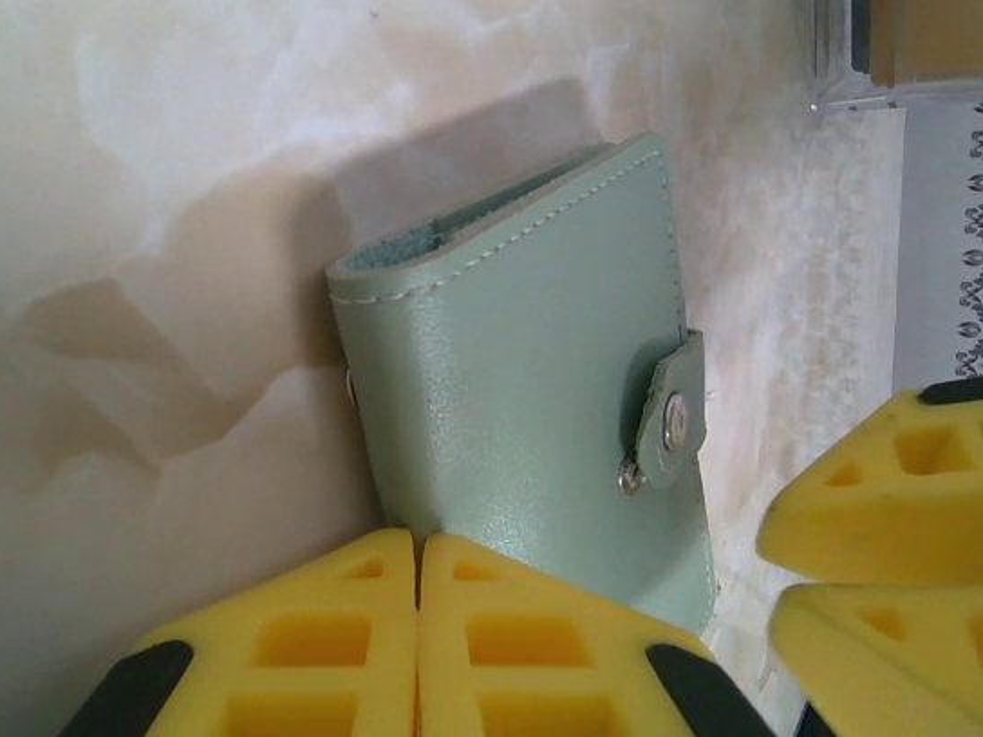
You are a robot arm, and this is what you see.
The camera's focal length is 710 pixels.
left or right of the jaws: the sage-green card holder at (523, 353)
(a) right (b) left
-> (a) right
